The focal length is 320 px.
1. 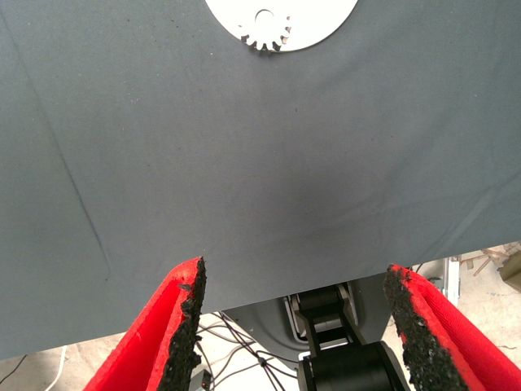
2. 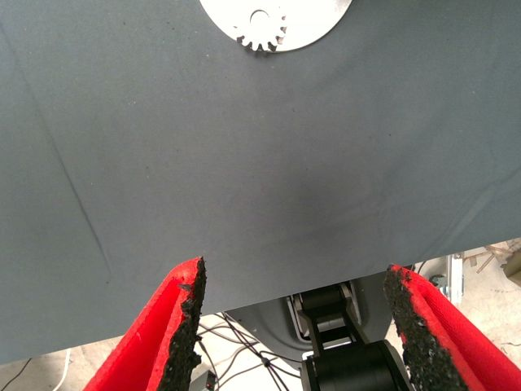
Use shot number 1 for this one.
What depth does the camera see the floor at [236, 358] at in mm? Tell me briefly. The depth is 1488 mm.
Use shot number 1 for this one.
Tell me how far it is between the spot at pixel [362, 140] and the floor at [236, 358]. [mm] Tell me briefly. Roughly 1449 mm.
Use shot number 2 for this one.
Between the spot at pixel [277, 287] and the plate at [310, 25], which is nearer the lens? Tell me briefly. It's the plate at [310, 25].
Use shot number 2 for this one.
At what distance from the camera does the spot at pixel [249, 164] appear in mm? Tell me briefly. About 307 mm from the camera.
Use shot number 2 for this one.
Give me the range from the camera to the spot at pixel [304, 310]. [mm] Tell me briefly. Around 941 mm.
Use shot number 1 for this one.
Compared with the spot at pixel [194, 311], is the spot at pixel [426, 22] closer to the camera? nope
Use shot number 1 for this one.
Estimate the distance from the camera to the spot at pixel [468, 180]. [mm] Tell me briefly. Looks like 320 mm.
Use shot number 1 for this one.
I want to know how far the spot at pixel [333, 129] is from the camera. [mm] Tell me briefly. The camera is 301 mm from the spot at pixel [333, 129].
